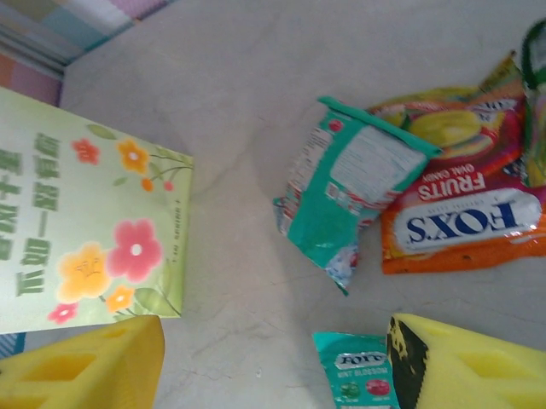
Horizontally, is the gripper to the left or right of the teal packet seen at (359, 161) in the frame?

Left

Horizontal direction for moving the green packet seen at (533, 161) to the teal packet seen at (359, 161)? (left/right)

Left

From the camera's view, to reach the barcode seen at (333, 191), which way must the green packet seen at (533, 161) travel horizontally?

Left

